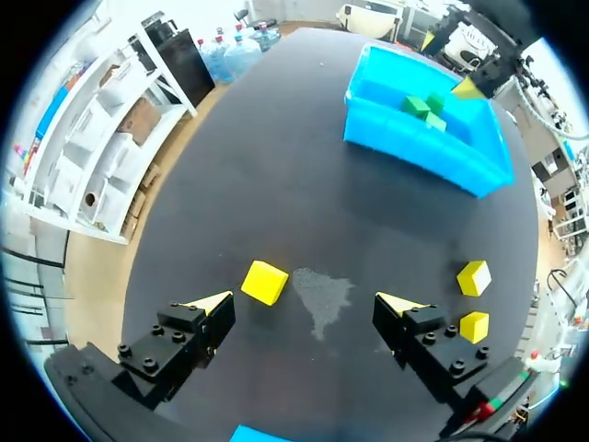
### Estimate the camera's range to the point at (x=164, y=146).
About 1121 millimeters.

### Find the real distance, not the image one, between the point at (x=315, y=206) and the green cubes @ (x=419, y=105).
About 203 millimeters.

### Find the difference in distance from the camera, the point at (x=317, y=90) versus the point at (x=272, y=179).
About 34 millimeters.

### What's the distance to the green cubes @ (x=419, y=105) from the camera position?
About 191 millimeters.

### Okay, the point at (x=353, y=340) versus the point at (x=381, y=328): which one's closer to the camera?
The point at (x=381, y=328).

